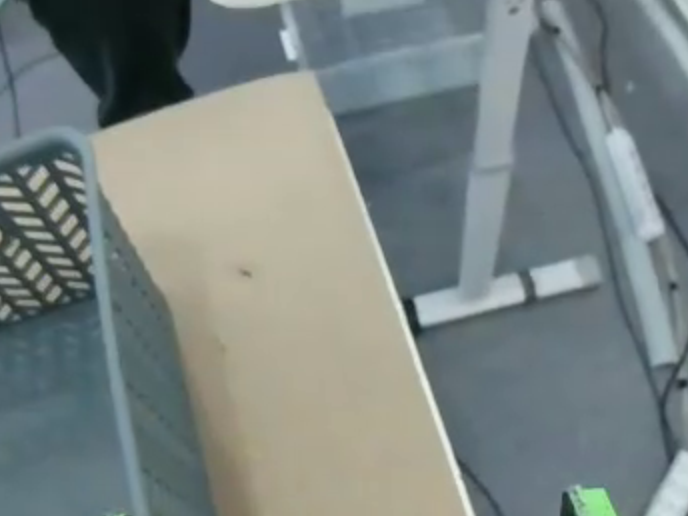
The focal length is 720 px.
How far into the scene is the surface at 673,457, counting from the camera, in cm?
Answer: about 117.0cm
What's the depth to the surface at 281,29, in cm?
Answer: about 178.8cm
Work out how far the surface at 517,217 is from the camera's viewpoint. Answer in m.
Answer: about 1.449m
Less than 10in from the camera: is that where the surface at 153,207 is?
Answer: no
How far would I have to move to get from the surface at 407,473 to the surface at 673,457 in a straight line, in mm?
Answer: about 1029mm
